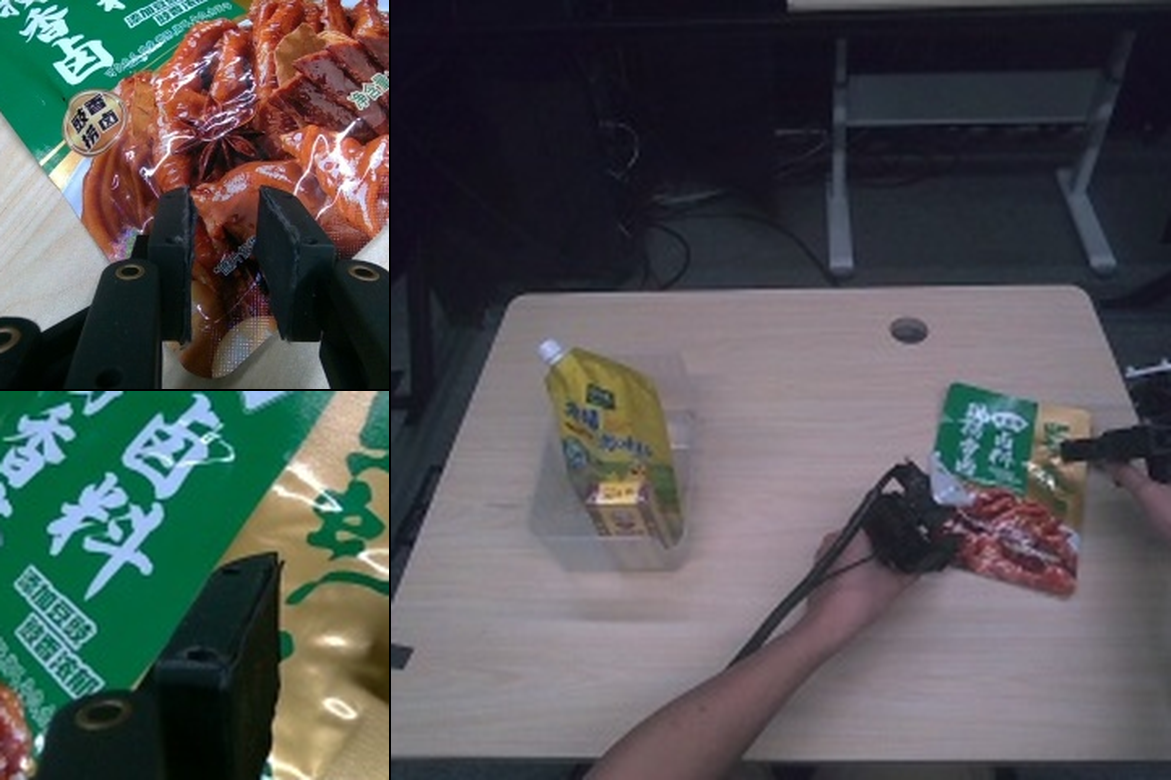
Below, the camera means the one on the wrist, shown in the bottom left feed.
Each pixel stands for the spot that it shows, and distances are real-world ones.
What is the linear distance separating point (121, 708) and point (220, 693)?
0.035 feet

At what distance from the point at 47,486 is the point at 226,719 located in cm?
10.9

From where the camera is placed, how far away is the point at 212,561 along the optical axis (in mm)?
139

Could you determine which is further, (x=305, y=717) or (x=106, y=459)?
(x=106, y=459)

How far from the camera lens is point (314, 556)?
126 mm

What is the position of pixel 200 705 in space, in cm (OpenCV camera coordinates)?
(0.1, 1.3, 7.3)

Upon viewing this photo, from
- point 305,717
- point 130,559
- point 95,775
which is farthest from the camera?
point 130,559

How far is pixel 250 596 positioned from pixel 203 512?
59 mm

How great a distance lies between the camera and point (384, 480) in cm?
12.0

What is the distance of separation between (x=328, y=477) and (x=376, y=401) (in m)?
0.02

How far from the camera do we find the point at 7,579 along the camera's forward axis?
0.544ft

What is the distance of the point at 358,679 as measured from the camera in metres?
0.12

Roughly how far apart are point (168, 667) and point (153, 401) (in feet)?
0.33

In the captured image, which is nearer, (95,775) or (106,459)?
(95,775)

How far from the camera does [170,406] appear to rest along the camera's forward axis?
0.15m

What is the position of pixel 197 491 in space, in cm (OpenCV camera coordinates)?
(0.1, -2.1, 14.5)

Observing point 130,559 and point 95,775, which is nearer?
point 95,775

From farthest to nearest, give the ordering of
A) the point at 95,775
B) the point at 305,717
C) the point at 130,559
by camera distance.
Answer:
1. the point at 130,559
2. the point at 305,717
3. the point at 95,775

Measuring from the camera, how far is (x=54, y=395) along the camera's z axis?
0.18 metres

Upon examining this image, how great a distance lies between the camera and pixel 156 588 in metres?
0.14

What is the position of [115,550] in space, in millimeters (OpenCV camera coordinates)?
(-17, -8, 152)

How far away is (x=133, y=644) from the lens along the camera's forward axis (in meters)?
0.14
